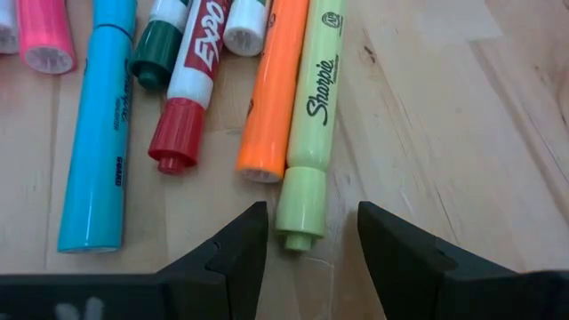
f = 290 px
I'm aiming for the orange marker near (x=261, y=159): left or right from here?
left

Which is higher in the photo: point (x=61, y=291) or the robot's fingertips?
the robot's fingertips

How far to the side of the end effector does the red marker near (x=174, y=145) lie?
5.1cm left

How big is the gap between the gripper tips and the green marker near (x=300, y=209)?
1.1cm

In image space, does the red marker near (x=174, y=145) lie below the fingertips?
no

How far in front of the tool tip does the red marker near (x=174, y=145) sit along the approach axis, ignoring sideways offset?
0.5cm

